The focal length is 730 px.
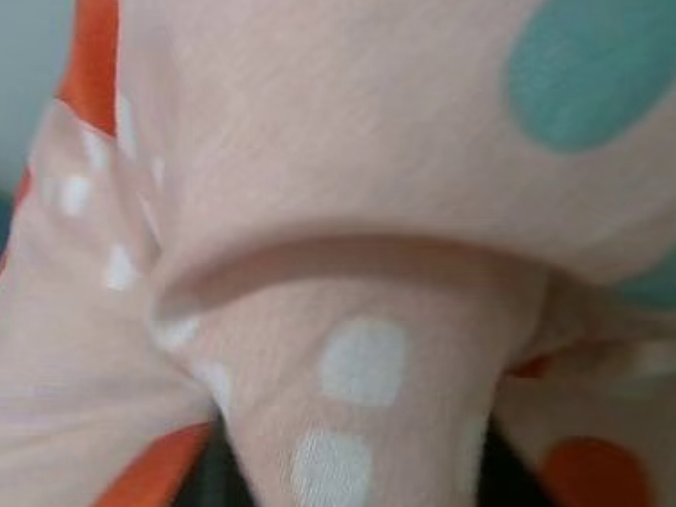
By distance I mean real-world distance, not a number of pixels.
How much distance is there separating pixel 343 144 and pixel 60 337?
8.8 cm

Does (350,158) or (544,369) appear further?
(544,369)

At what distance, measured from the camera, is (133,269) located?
126 millimetres

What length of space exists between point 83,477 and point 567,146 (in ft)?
0.289

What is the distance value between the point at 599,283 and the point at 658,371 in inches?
1.15

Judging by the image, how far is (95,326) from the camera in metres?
0.127

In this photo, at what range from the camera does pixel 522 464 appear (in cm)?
7.4

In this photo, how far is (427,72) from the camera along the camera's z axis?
0.203 ft

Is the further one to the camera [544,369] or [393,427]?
[544,369]

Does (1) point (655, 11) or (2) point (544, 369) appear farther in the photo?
(2) point (544, 369)

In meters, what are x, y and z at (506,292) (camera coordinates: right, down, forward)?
(0.015, 0.004, 0.068)

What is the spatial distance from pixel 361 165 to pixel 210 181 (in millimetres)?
16

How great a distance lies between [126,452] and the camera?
108 millimetres

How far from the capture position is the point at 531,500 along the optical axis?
0.070 metres

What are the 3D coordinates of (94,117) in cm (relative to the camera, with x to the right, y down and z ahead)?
(-5.3, -3.0, 15.6)

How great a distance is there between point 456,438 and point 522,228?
0.063 feet

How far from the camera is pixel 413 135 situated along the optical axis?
63mm

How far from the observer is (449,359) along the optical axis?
0.065m

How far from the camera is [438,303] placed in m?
0.065

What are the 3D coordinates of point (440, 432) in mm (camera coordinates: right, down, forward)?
(9, 16, 64)
